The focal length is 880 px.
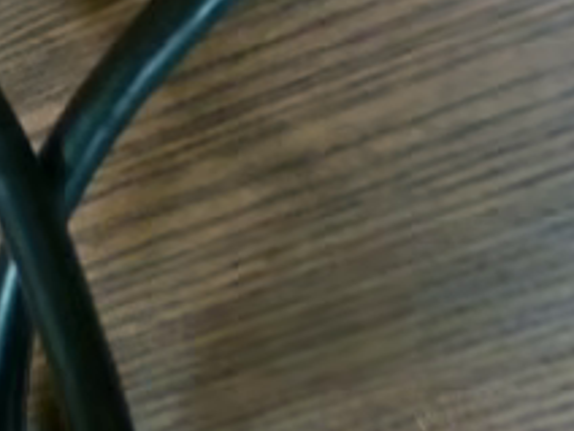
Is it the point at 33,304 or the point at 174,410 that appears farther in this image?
the point at 174,410

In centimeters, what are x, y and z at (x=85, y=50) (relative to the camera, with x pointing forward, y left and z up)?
(9.7, 2.3, 1.9)

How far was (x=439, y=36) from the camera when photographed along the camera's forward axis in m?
0.104

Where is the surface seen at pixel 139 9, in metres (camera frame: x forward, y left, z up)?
(0.097, 0.016, 0.023)

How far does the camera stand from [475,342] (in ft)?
0.373

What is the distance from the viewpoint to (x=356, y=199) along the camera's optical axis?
0.107 meters

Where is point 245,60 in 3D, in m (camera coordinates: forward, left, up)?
(0.101, 0.005, 0.017)

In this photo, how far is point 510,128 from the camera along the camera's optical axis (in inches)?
4.23

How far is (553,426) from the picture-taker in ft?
0.387

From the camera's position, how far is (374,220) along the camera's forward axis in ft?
0.354

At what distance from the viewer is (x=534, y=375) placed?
11.6 centimetres

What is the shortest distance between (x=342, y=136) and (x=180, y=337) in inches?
1.20

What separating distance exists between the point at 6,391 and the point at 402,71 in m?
0.057

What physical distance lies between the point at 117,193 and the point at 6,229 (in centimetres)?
2.2

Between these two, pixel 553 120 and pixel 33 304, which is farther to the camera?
pixel 553 120

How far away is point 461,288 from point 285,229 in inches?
0.86

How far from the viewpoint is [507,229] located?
111 mm

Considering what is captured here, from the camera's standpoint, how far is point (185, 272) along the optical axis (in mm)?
106

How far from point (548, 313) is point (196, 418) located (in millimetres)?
43

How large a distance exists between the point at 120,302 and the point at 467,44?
49mm

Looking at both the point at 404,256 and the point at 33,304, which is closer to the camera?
the point at 33,304
